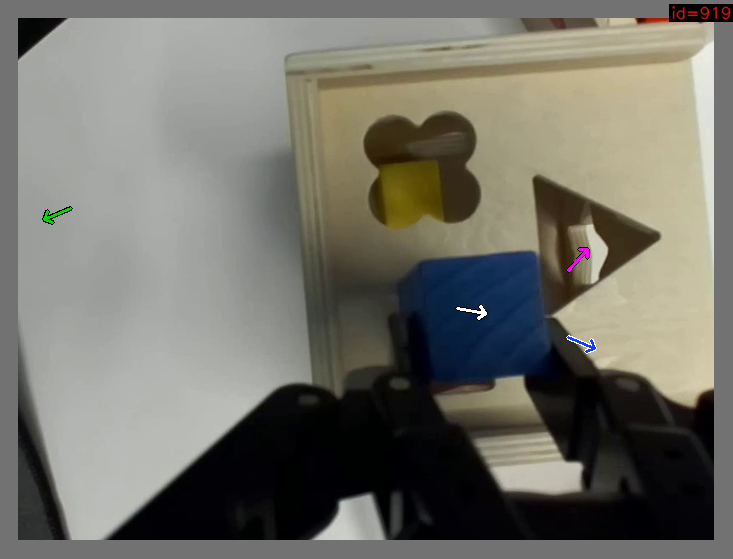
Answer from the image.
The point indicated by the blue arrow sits 20.9 centimetres from the camera.
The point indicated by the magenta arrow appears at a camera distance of 21.2 centimetres.
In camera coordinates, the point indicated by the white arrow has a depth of 15.3 centimetres.
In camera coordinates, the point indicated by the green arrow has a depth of 33.4 centimetres.
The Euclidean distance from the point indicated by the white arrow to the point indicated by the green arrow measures 27.5 centimetres.
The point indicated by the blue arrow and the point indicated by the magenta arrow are 3.4 centimetres apart.
